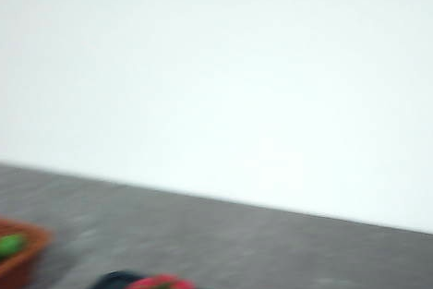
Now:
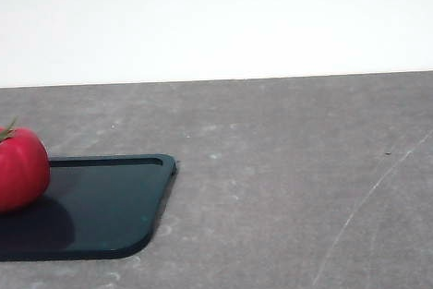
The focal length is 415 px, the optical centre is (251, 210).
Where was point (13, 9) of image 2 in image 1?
[185, 137]
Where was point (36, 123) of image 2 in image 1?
[183, 239]
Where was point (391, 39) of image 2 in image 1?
out of view
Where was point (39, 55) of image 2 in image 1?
[195, 173]
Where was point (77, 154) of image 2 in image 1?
[212, 286]
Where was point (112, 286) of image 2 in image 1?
out of view
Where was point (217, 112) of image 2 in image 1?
[333, 261]
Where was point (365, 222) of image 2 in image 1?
out of view
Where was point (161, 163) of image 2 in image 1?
out of view
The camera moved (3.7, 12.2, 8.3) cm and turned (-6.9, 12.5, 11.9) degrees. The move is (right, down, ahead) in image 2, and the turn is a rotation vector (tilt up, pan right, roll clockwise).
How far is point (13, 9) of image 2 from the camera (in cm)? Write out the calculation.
Match in image 1: (185, 137)
Lens distortion: small
Without the rotation = (185, 137) rotated by (6.9, -12.5, -11.9) degrees = (63, 104)
Shift in y = 104 - 9 = 95 px
Pixels from centre = 104 - 210 = -106 px
Depth = (focal length * move down - pixels from centre * move ahead) / shift = (415 * 12.2 - (-106) * 8.3) / 95 = (5063 - (-879.8)) / 95 = 5942.8 / 95 = 62.6 cm
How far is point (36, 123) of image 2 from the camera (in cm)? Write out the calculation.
Match in image 1: (183, 239)
Lens distortion: small
Without the rotation = (183, 239) rotated by (6.9, -12.5, -11.9) degrees = (89, 213)
Shift in y = 213 - 123 = 90 px
Pixels from centre = 213 - 210 = 3 px
Depth = (focal length * move down - pixels from centre * move ahead) / shift = (415 * 12.2 - 3 * 8.3) / 90 = (5063 - 24.9) / 90 = 5038.1 / 90 = 56.0 cm
